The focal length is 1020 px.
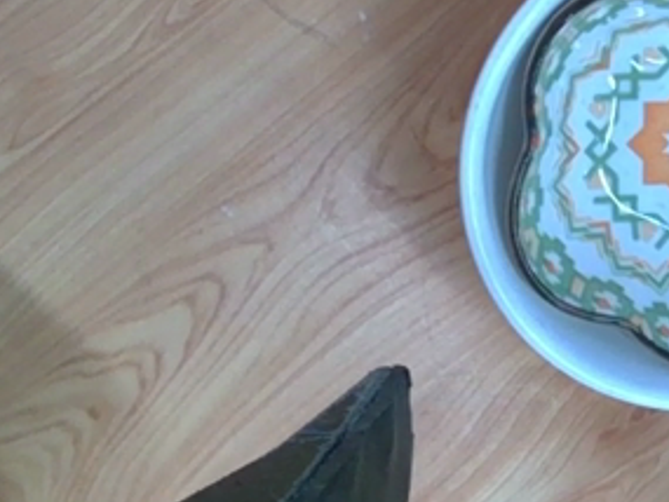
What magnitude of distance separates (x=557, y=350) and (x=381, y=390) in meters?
0.111

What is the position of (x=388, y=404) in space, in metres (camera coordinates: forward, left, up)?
(0.130, -0.007, -0.019)

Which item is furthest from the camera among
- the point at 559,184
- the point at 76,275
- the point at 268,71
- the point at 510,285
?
the point at 76,275

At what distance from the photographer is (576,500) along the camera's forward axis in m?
0.308

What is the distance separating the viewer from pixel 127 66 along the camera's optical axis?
288 millimetres

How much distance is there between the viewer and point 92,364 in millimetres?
314

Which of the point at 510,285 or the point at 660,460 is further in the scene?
the point at 660,460

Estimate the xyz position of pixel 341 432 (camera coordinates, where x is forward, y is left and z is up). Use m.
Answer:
(0.115, -0.001, -0.020)

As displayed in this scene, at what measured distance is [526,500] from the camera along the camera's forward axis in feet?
1.018

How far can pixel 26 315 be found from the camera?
312 mm

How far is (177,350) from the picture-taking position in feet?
1.017

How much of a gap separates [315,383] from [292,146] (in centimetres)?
7.1

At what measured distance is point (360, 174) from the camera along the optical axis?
0.288 meters

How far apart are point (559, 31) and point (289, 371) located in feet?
0.440

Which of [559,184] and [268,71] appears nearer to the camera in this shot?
[559,184]

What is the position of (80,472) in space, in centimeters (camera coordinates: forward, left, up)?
(32.5, 7.3, -6.6)

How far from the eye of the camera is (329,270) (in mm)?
297

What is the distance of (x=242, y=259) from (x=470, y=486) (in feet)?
0.319

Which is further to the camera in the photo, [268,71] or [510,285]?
[268,71]

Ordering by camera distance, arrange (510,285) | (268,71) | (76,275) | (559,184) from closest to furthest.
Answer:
1. (510,285)
2. (559,184)
3. (268,71)
4. (76,275)

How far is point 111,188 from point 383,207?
0.074m

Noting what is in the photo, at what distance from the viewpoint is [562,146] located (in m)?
0.252

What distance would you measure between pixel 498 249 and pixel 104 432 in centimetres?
14.5
